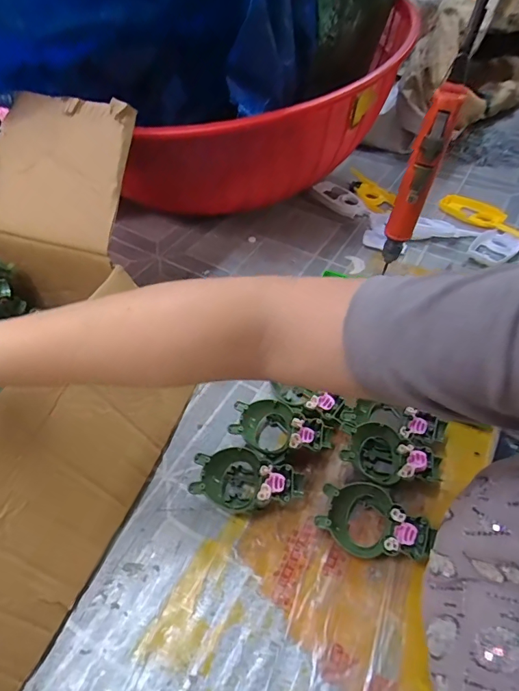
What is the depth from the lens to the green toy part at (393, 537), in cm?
36.7
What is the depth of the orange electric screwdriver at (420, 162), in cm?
43.9
